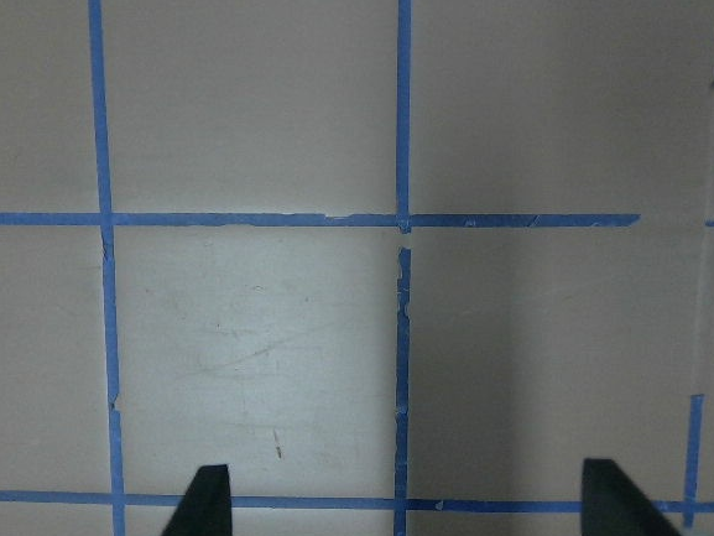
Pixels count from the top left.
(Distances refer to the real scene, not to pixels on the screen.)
The vector from point 50,415 to point 477,138 has a length of 42.2cm.
The z-distance from the camera to point 477,138 is 45.1cm.
The camera depth at point 411,388 is 47.5cm.
